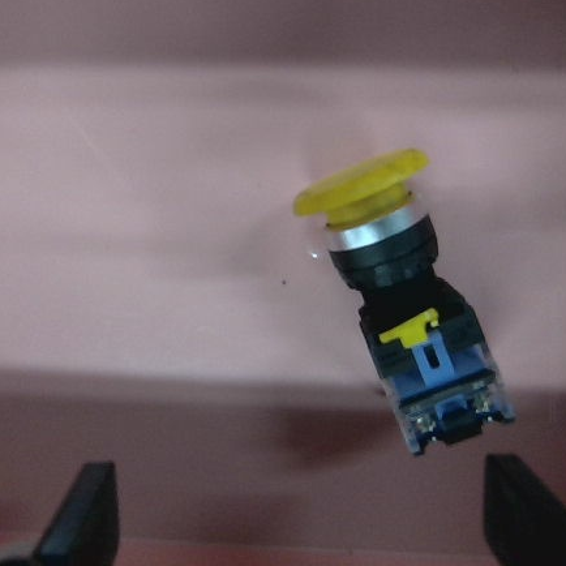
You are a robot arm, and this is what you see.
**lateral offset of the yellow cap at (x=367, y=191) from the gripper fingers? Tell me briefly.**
That's 1.7 centimetres right.

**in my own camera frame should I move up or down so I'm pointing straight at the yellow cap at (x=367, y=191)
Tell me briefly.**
Needs to go up.

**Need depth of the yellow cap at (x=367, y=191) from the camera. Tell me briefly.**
That's 15.0 centimetres.

